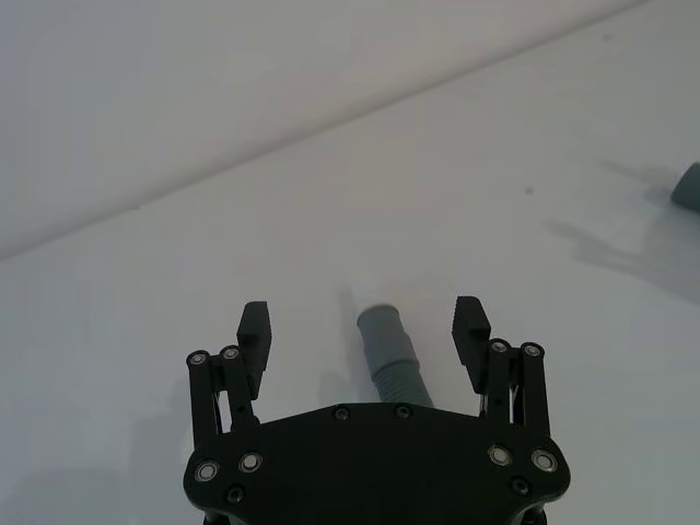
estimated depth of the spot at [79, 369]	26.0 centimeters.
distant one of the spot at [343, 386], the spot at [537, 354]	The spot at [343, 386].
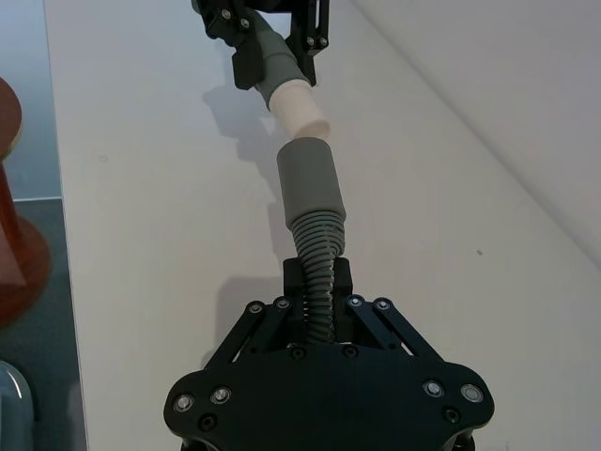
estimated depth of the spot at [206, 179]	31.7 centimeters.
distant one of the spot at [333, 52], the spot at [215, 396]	The spot at [333, 52].
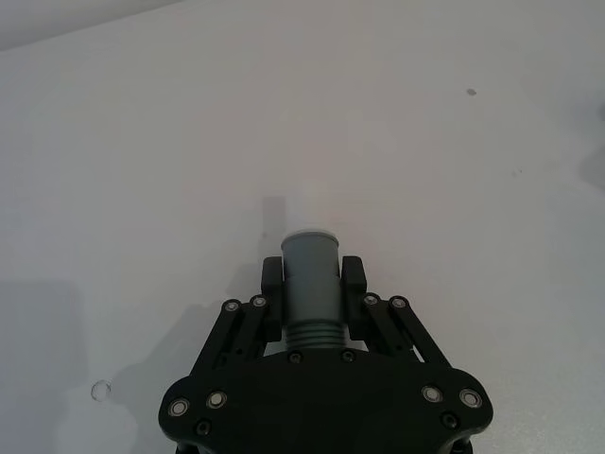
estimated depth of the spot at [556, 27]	30.5 centimeters.
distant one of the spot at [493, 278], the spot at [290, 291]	The spot at [493, 278].
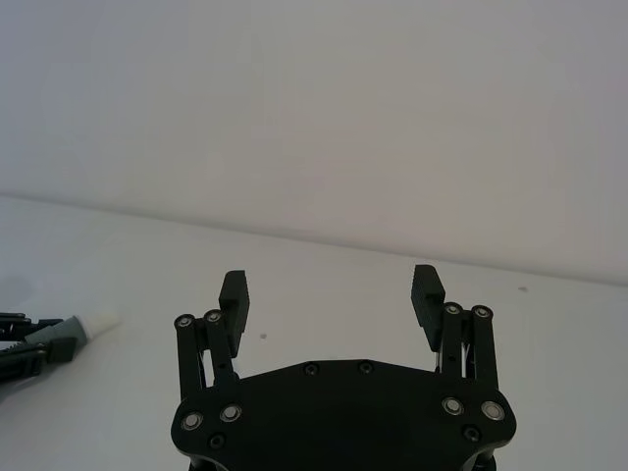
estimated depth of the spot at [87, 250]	48.4 centimeters.
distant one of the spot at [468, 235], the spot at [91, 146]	The spot at [91, 146].
